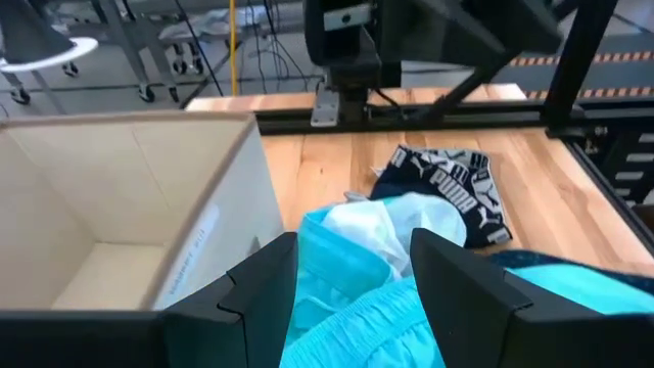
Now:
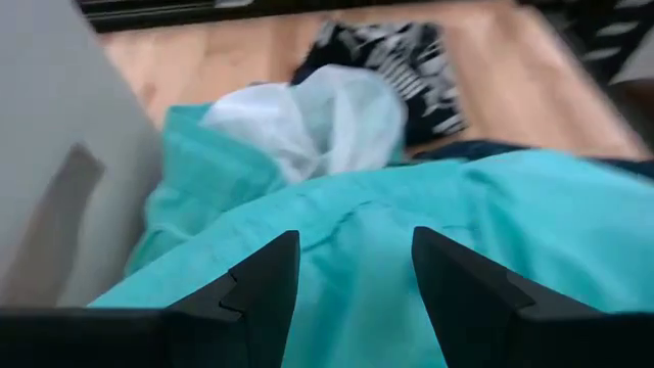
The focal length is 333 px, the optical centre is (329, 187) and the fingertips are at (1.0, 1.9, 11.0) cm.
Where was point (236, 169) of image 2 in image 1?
[356, 263]
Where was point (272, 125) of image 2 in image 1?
[372, 231]
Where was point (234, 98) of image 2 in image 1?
[346, 209]
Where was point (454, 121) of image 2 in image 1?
[501, 232]
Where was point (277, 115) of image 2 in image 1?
[375, 224]
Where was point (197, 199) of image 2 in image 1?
[324, 281]
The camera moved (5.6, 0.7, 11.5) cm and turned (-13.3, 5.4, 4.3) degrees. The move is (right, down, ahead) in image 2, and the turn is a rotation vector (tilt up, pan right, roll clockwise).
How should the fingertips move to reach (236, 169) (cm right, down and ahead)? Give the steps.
Same point in image 1: (356, 263)
Lens distortion: small
Corrected for the turn = (356, 263) rotated by (13.3, -5.4, -4.3) degrees = (327, 183)
Shift in x = 327 - 236 = 91 px
Pixels from centre = 327 - 329 = -2 px
Depth = (focal length · move right - pixels from centre · move ahead) / shift = (333 · 5.6 - (-2) · 11.5) / 91 = (1864.8 - (-23)) / 91 = 1887.8 / 91 = 20.7 cm
Right of the camera = (x - centre x) · depth / focal length = (236 - 329) · 20.7 / 333 = -5.8 cm
Down from the camera = (y - centre y) · depth / focal length = (169 - 187) · 20.7 / 333 = -1.1 cm
From the fingertips = (right, down, depth) - fingertips = (-5.8, -1.1, 20.7) - (1.0, 1.9, 11.0) = (-6.8, -3.0, 9.7) cm
Is that point where the fingertips would close? no
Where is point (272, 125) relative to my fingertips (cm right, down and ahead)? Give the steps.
Same point in image 1: (372, 231)
Lens distortion: small
Corrected for the turn = (372, 231) rotated by (13.3, -5.4, -4.3) degrees = (340, 151)
Shift in x = 340 - 272 = 68 px
Pixels from centre = 340 - 329 = 11 px
Depth = (focal length · move right - pixels from centre · move ahead) / shift = (333 · 5.6 - 11 · 11.5) / 68 = (1864.8 - 126.5) / 68 = 1738.3 / 68 = 25.6 cm
Right of the camera = (x - centre x) · depth / focal length = (272 - 329) · 25.6 / 333 = -4.4 cm
Down from the camera = (y - centre y) · depth / focal length = (125 - 187) · 25.6 / 333 = -4.8 cm
From the fingertips = (right, down, depth) - fingertips = (-4.4, -4.8, 25.6) - (1.0, 1.9, 11.0) = (-5.4, -6.7, 14.6) cm
Is that point where the fingertips would close? no
